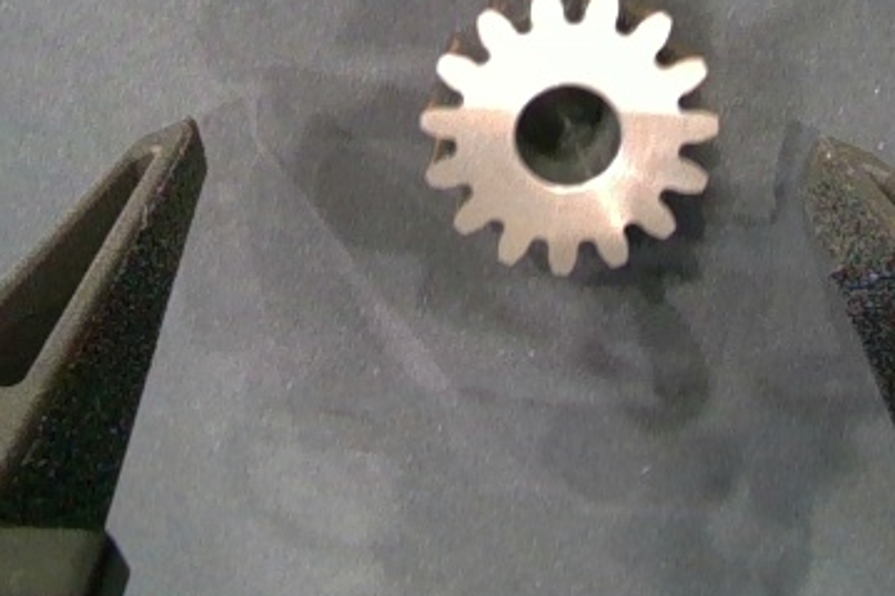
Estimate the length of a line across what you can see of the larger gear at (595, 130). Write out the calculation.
Real span ≈ 4.4 cm
Edge pixels: (425, 130), (716, 130)
Span in pixels = 716 − 425 = 291 px
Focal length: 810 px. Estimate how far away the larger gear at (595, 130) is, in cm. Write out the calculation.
Depth = focal length × real span / span in pixels = 810 × 4.4 / 291 = 12.2 cm
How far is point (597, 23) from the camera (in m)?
0.118
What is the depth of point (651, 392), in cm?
15.2
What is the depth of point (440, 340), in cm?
15.2
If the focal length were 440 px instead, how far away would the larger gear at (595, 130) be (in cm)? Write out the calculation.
Depth = focal length × real span / span in pixels = 440 × 4.4 / 291 = 6.7 cm
